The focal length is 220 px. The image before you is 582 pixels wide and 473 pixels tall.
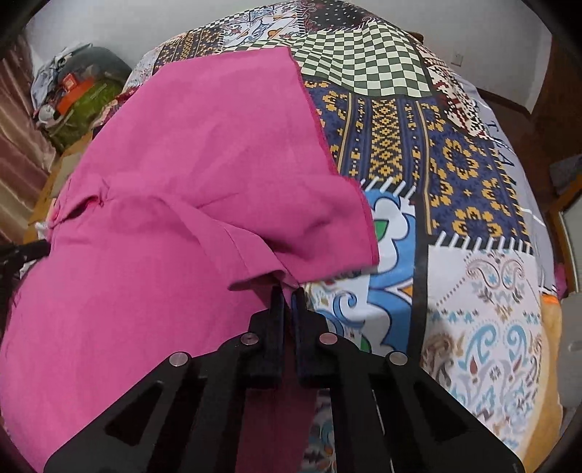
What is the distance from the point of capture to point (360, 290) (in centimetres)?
13.0

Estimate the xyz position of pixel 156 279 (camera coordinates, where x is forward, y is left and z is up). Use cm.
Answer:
(12.0, 7.8, -2.3)

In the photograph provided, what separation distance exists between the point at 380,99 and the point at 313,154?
0.411ft

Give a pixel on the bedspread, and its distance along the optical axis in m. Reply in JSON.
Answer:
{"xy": [455, 182], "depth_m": 0.136}

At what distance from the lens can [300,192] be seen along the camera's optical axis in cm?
12.0

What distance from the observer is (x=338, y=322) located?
11.9 cm

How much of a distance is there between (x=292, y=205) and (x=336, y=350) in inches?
3.02

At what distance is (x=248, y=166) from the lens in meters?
0.14

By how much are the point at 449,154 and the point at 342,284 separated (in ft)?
0.48

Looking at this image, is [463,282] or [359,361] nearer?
[359,361]

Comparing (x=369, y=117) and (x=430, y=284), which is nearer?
(x=430, y=284)

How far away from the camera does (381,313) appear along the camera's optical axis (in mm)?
118

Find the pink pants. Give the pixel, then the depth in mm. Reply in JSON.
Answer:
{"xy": [182, 175], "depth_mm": 142}

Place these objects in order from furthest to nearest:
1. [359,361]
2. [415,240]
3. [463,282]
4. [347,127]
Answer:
1. [347,127]
2. [415,240]
3. [463,282]
4. [359,361]

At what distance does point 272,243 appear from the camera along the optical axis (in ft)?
0.41

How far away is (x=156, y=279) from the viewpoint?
4.74 inches

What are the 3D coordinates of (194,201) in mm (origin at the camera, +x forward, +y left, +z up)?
(136, 58, 26)

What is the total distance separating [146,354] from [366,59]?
370 millimetres

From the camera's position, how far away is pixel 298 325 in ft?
0.28
